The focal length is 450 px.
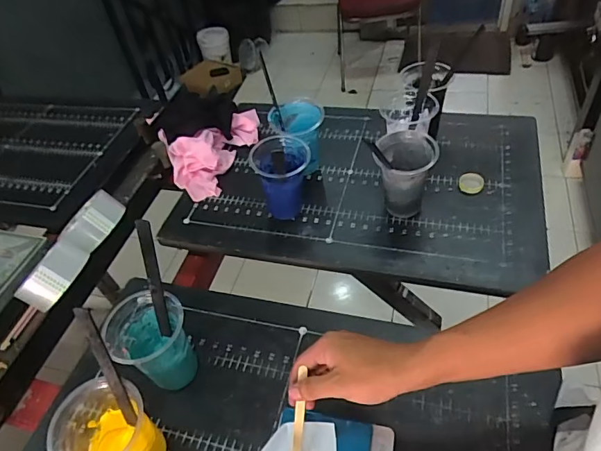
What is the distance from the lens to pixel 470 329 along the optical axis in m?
0.403

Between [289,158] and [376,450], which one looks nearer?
[376,450]

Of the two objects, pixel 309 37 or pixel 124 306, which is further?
pixel 309 37

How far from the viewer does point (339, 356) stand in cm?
43.0

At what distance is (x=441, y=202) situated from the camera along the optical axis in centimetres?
69.5

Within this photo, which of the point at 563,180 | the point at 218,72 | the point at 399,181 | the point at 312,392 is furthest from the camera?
the point at 218,72

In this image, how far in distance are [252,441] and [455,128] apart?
23.79 inches

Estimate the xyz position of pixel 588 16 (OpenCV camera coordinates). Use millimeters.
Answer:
(1218, -886, 1888)

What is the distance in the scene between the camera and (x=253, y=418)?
0.520 meters

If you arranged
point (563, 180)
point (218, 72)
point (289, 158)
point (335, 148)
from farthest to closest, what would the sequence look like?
point (218, 72) > point (563, 180) > point (335, 148) > point (289, 158)

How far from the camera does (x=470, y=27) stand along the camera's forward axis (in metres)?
1.929

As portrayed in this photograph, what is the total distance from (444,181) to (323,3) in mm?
2323

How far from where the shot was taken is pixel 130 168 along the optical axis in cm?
86.3

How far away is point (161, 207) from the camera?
3.592 feet

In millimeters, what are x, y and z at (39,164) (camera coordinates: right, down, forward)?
(-559, -132, 957)

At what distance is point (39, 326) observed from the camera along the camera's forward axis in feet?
2.093

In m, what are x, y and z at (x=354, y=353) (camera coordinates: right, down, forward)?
(0.052, 0.122, 0.425)

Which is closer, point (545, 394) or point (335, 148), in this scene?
point (545, 394)

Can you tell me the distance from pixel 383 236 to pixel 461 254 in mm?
113

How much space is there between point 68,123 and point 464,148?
0.866 metres

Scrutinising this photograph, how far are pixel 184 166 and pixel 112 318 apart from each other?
368mm

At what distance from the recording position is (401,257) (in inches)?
25.22

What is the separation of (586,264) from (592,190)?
4.654 feet
